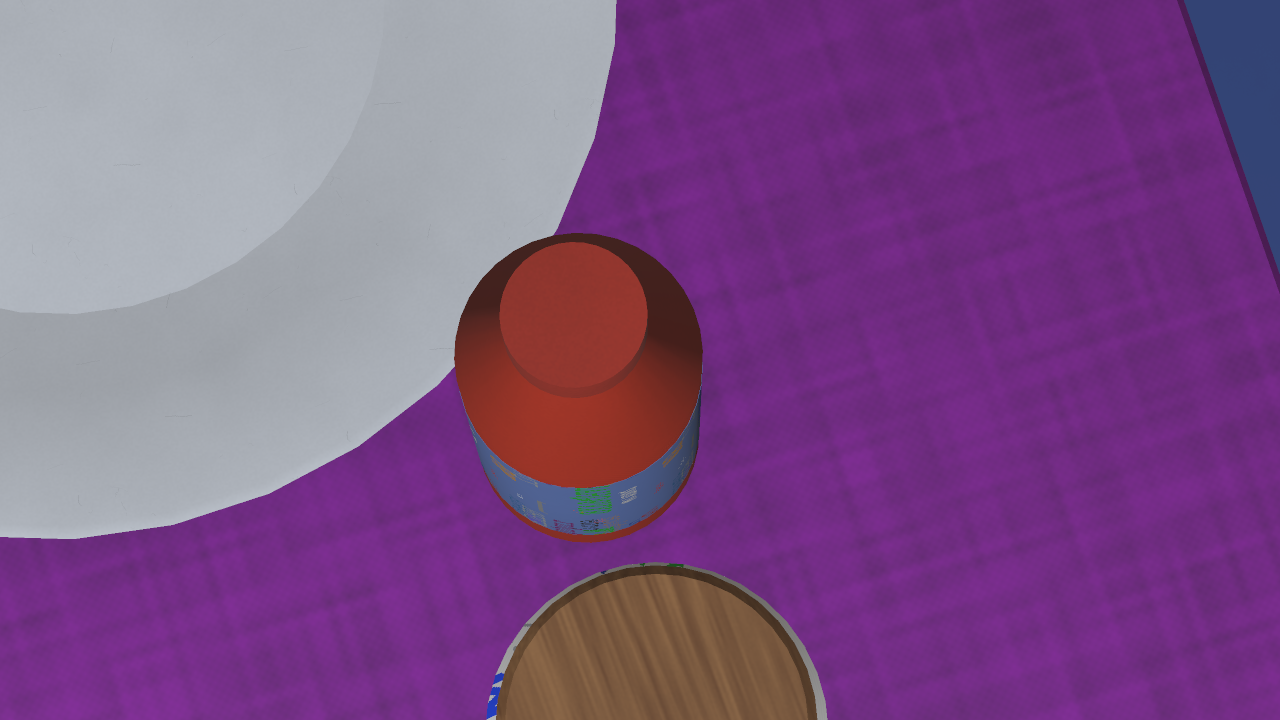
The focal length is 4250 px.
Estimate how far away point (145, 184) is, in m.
1.022
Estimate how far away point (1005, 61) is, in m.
1.030
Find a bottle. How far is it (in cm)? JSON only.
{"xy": [582, 385], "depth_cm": 85.7}
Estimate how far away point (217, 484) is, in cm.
99.2
